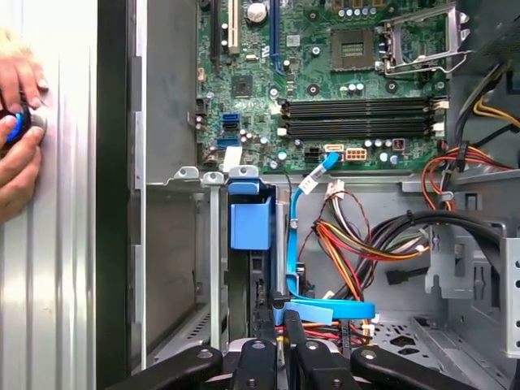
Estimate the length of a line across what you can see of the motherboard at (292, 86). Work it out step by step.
Real span ≈ 24.3 cm
Edge pixels: (197, 86), (447, 86)
Span in pixels = 447 − 197 = 250 px
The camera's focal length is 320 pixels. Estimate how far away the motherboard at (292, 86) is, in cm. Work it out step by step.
Distance from the camera = focal length × real span ÷ span in pixels = 320 × 24.3 ÷ 250 = 31.1 cm
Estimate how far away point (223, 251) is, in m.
0.20
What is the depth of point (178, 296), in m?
0.28
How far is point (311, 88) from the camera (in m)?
0.32
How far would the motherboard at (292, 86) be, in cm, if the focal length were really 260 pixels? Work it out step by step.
Distance from the camera = focal length × real span ÷ span in pixels = 260 × 24.3 ÷ 250 = 25.3 cm
